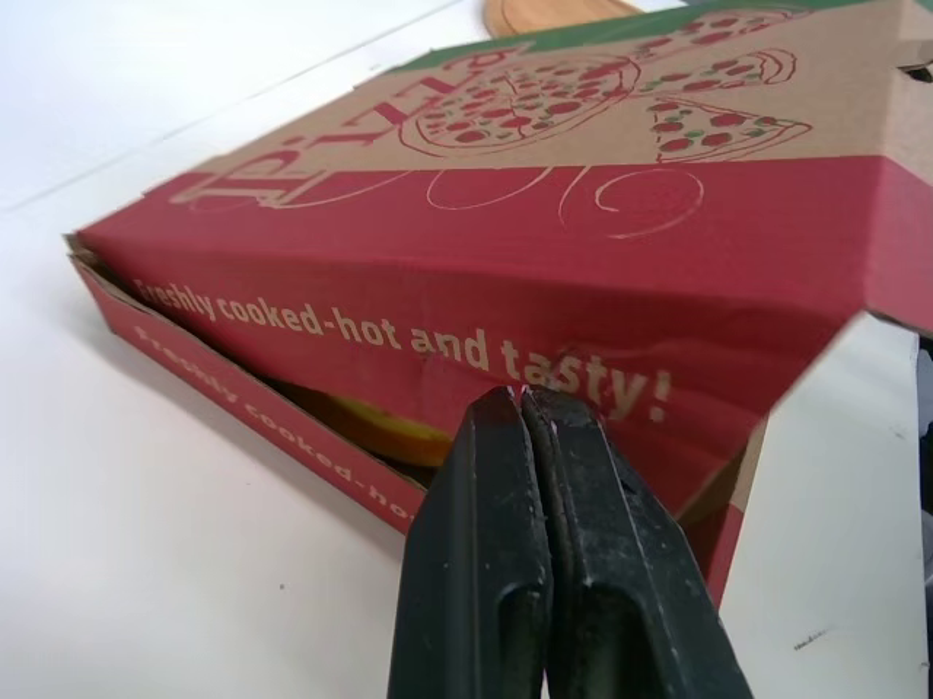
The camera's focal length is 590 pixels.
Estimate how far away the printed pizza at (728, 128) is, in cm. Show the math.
True span ≈ 2.9 cm
Opposite edges: (654, 131), (811, 126)
Span in the image = √((811 − 654)² + (131 − 126)²) = 157 px
Distance from the camera = focal length × true span ÷ span in the image = 590 × 2.9 ÷ 157 = 10.9 cm
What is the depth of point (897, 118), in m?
0.104
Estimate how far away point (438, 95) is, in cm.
19.6
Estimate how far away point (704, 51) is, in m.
0.158
